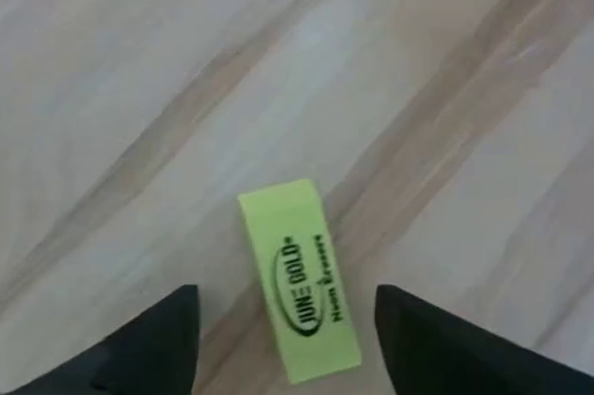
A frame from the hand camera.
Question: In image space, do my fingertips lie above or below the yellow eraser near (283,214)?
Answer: Below.

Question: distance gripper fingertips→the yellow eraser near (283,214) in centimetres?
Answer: 2.3 cm.

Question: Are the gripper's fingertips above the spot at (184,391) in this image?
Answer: Yes.

